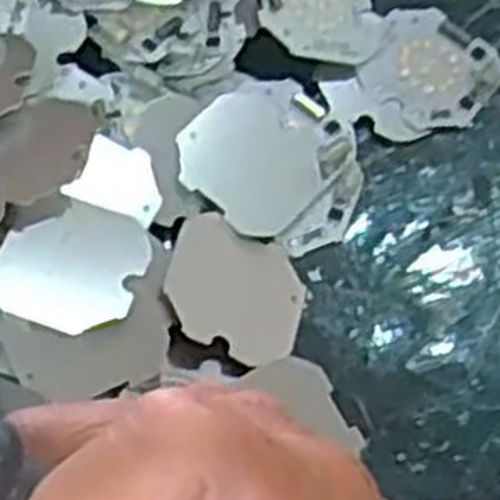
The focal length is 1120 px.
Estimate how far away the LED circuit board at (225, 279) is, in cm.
36.3
